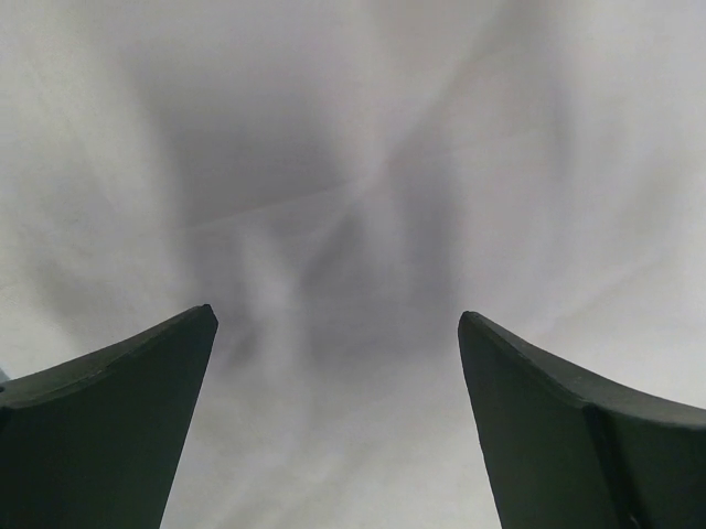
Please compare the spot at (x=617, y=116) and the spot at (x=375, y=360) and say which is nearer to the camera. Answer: the spot at (x=617, y=116)
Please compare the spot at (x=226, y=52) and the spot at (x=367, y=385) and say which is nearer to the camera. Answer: the spot at (x=226, y=52)
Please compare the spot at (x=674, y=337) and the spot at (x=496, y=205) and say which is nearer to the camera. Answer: the spot at (x=496, y=205)
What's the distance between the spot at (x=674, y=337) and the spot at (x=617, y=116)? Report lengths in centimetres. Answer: 13.7 centimetres
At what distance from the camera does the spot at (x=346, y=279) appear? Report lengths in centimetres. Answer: 17.7 centimetres
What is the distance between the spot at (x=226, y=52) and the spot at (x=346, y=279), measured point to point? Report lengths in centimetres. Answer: 9.2 centimetres
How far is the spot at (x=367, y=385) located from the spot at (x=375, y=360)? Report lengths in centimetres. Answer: 1.5 centimetres
